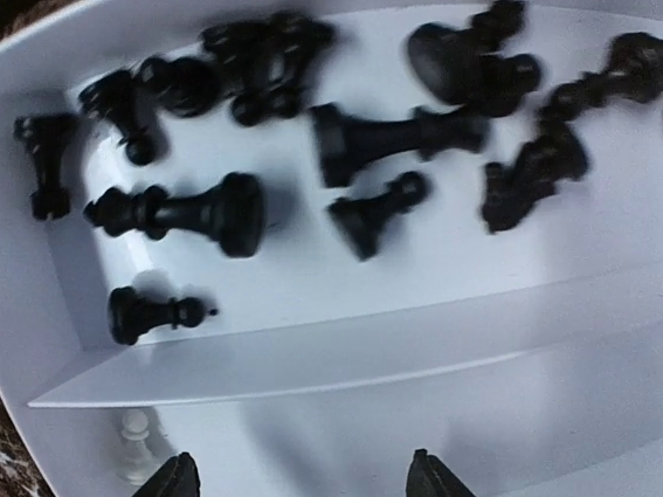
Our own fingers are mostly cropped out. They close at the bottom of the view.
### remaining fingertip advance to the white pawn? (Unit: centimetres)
1.8 centimeters.

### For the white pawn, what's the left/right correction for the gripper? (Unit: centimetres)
Left: 5.7 centimeters.

